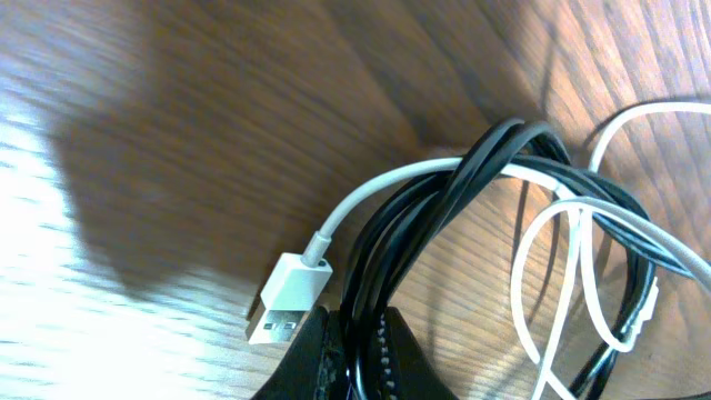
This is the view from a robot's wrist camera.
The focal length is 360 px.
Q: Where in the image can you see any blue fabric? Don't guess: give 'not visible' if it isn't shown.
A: not visible
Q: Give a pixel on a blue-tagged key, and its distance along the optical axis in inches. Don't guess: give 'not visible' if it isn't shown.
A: not visible
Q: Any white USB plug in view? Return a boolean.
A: True
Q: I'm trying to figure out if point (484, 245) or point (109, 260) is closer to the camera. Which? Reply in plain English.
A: Going with point (109, 260).
